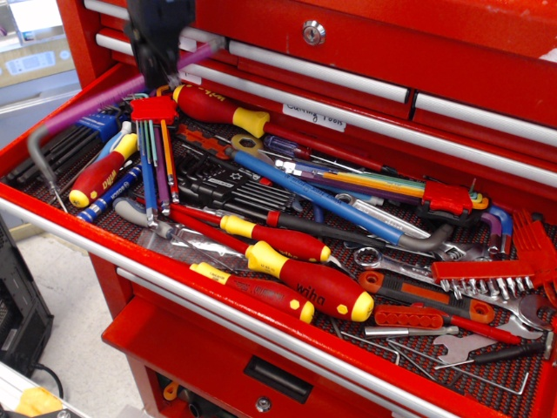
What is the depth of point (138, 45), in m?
0.463
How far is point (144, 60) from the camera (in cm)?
43.7
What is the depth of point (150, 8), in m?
0.407
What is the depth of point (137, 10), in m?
0.412
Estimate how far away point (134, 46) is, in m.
0.462
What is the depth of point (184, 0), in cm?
41.6
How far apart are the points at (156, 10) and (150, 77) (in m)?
0.059
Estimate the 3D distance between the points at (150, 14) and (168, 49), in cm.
2.8
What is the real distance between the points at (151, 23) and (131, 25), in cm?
4.3
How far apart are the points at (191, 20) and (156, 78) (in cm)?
6.1
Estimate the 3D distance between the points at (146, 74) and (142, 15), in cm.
5.4
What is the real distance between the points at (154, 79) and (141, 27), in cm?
4.6
